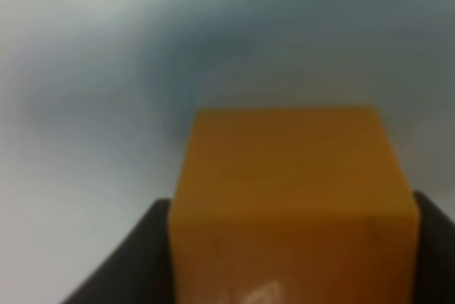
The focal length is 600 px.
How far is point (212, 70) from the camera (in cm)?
13.9
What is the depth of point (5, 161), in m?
0.145
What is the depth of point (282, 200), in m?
0.108
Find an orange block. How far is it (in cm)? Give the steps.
Location: (294, 212)
Edge pixels: (171, 209), (416, 209)
Apparent size = 416 - 171 = 245 px
Physical size ≈ 4.3 cm
Depth = focal length * physical size / apparent size = 600 * 4.3 / 245 = 10.5 cm
